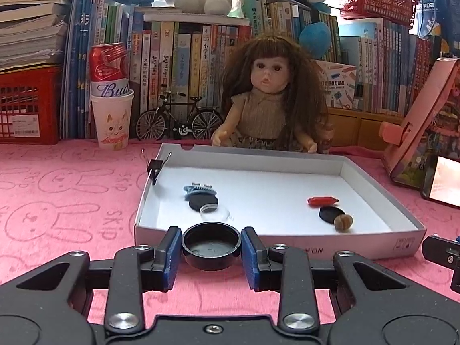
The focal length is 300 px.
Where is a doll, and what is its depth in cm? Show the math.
Pixel: (274, 107)
Edges: (222, 89), (323, 96)
Size in pixels = sqrt((323 - 222)**2 + (96 - 89)**2) = 101 px
Physical size ~ 17.8 cm
Depth = focal length * physical size / size in pixels = 300 * 17.8 / 101 = 52.9 cm
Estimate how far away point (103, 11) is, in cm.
47.2
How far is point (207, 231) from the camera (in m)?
0.164
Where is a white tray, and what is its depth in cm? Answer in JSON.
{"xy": [265, 190], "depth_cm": 39.9}
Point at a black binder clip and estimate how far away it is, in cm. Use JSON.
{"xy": [154, 167], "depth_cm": 35.3}
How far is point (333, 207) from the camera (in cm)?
34.9
